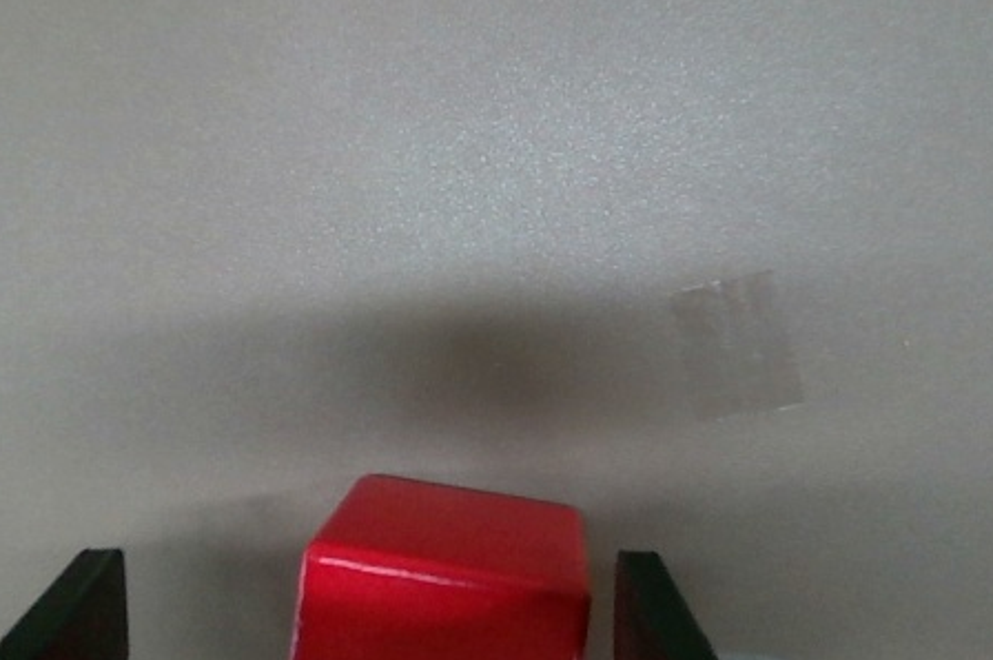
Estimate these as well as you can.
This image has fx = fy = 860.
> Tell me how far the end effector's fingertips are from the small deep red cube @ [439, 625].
My estimate: 23 millimetres.
